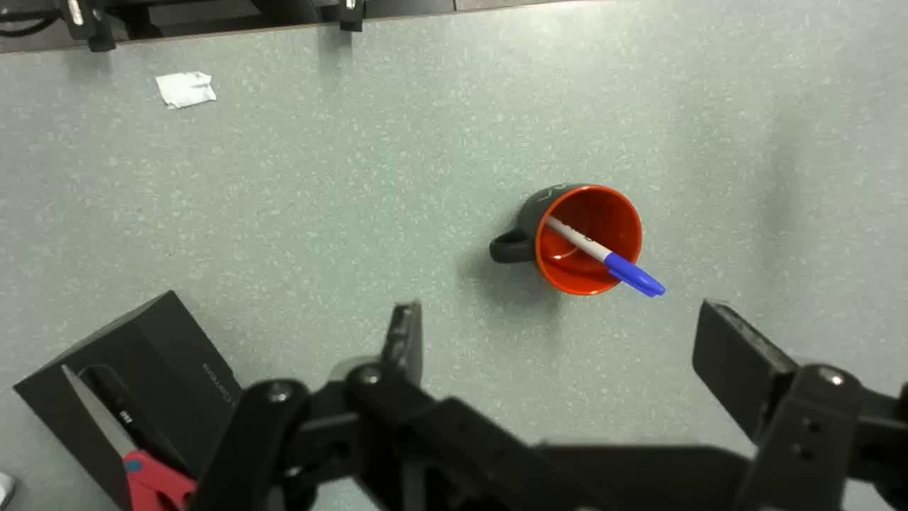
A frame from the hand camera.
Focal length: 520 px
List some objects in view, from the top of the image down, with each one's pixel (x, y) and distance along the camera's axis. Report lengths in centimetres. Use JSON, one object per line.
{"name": "white paper scrap", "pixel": [181, 89], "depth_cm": 41.8}
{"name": "black mug", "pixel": [604, 214], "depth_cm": 44.6}
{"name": "blue marker", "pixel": [618, 266], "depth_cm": 39.4}
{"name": "black box", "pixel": [153, 367], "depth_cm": 39.4}

